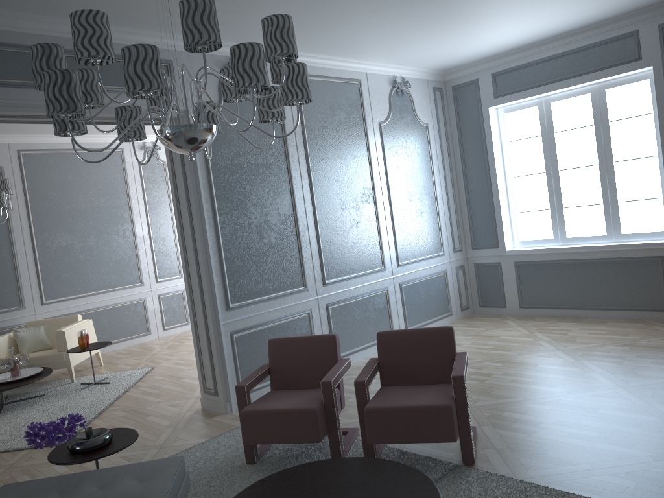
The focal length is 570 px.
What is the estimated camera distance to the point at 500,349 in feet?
16.3

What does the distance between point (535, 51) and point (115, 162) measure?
17.2ft

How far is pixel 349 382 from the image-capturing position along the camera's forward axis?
458 cm

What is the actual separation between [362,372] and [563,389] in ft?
5.00

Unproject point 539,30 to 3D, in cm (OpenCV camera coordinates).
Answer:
(188, -189, 521)

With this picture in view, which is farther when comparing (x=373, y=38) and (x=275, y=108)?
(x=373, y=38)

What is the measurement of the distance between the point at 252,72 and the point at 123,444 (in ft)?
6.28

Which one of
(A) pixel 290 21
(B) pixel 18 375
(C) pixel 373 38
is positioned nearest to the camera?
(A) pixel 290 21

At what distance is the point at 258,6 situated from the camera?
12.2 ft

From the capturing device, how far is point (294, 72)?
7.02ft

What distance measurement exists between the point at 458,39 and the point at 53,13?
3314 mm

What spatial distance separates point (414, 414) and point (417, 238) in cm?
327

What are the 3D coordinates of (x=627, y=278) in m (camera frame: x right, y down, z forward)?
(2.76, 0.37, 5.37)

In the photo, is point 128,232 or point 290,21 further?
point 128,232

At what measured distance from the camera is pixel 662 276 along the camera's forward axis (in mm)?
5146

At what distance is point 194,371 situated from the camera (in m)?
5.63

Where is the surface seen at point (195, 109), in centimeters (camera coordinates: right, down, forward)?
(-51, -48, 214)

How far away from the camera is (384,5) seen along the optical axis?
158 inches

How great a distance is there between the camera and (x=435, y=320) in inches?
238

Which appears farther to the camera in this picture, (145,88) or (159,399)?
(159,399)

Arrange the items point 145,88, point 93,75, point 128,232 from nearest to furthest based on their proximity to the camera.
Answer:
1. point 145,88
2. point 93,75
3. point 128,232

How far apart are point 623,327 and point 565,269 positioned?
2.79 ft

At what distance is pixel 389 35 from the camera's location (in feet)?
15.6
